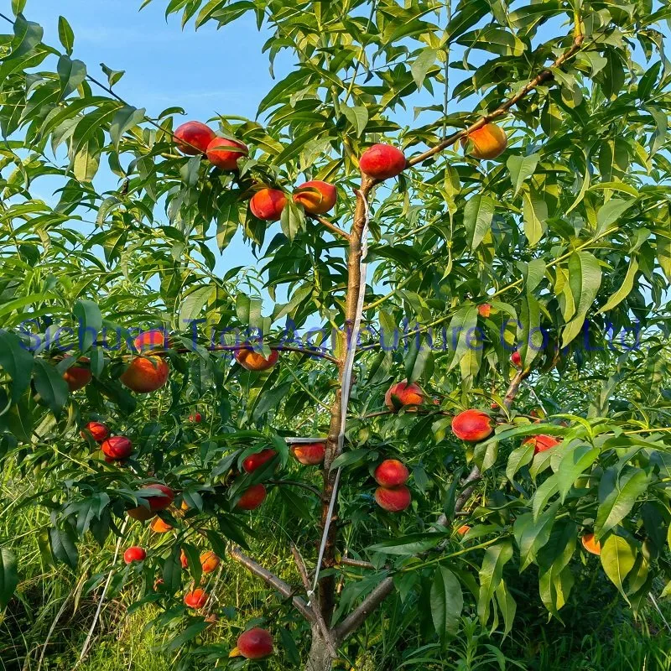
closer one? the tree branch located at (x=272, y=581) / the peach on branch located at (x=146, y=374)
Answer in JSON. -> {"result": "peach on branch"}
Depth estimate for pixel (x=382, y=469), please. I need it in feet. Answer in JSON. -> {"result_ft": 5.1}
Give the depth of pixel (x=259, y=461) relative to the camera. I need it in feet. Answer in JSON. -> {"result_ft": 5.0}
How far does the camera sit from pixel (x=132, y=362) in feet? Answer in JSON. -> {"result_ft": 5.0}
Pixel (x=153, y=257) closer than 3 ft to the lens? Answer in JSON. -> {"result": false}
